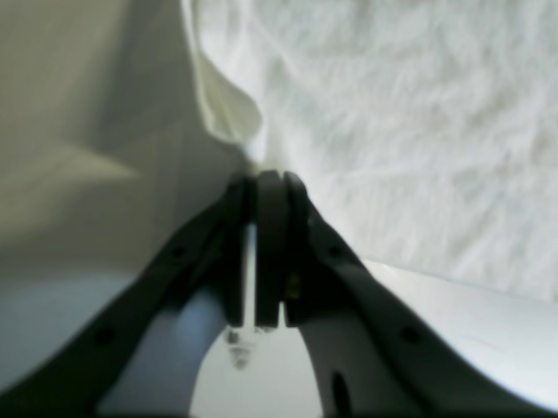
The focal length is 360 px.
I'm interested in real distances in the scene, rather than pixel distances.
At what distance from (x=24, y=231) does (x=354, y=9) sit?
132 mm

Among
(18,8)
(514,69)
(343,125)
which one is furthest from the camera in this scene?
(514,69)

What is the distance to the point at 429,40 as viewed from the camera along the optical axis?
0.154 m

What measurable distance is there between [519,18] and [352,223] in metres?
0.140

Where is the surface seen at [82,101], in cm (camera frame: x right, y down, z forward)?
(-5.3, -2.9, 9.5)

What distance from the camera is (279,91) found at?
0.399ft

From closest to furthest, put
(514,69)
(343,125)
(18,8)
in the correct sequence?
(18,8) < (343,125) < (514,69)

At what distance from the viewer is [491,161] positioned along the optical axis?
0.550 feet

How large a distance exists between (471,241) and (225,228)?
120 millimetres

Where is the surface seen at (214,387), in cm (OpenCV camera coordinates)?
(-1.9, 5.4, 10.6)

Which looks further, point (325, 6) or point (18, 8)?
point (325, 6)

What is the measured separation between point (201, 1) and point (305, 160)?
59mm

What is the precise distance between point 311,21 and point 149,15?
56mm

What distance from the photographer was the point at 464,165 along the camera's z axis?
0.160 m

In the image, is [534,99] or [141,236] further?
[534,99]

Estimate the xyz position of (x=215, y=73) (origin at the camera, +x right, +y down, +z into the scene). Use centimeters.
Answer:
(-2.0, -4.2, 11.2)

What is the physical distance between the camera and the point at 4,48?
0.088 m

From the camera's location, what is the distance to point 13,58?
8.9 centimetres

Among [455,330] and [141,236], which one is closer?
[141,236]

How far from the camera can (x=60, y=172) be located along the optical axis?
9.2 cm

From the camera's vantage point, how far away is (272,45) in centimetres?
12.2

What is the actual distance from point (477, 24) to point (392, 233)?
10.5 centimetres

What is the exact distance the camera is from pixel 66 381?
51 mm
